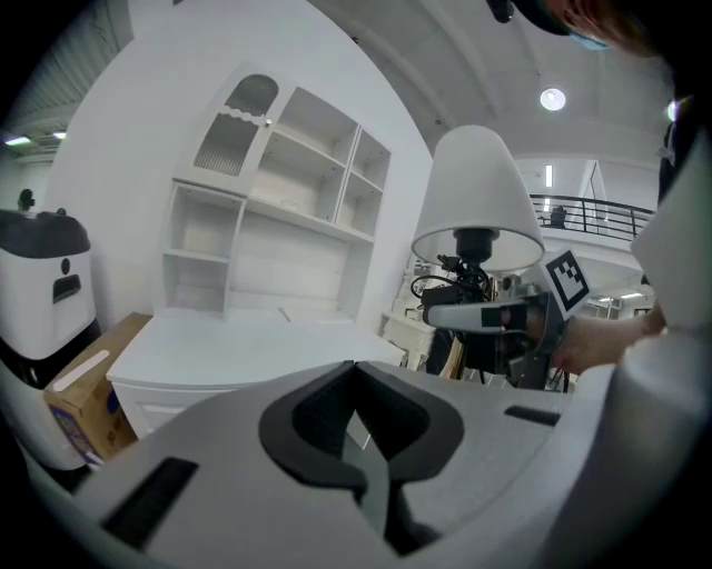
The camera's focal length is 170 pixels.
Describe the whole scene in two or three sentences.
A gripper with dark fingers fills the bottom of the view, facing a white desk with an empty shelved hutch against a white wall. On the left are a cardboard box and a white and black machine, while on the right a person's arm reaches toward a device with a square marker, near a white lamp shade. Behind them is a large indoor space with ceiling lights and a railed upper level.
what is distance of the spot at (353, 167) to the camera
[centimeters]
102.6 cm
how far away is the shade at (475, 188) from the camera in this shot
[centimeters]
11.2 cm
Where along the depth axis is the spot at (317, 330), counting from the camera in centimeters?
77.5 cm
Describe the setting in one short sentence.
It is a large, bright indoor space with white walls and an upper level with a dark railing.
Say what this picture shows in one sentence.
A wide-angle view past a gripper's black fingers shows a white desk with an empty hutch and a white lamp shade next to another gripper-like device with a square black-and-white marker.
